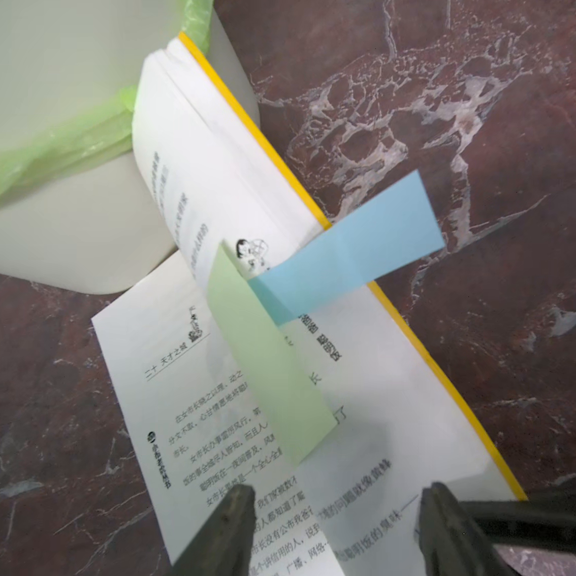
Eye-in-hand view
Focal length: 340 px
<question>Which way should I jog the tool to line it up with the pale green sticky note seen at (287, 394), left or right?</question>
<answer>Left.</answer>
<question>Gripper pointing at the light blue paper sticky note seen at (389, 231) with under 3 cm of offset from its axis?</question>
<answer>No.</answer>
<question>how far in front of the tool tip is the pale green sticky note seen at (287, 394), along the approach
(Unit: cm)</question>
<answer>~4 cm.</answer>
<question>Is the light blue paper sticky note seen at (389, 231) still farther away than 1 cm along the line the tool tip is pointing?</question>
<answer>Yes.</answer>
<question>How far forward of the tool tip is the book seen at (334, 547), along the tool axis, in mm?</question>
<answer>~13 mm.</answer>
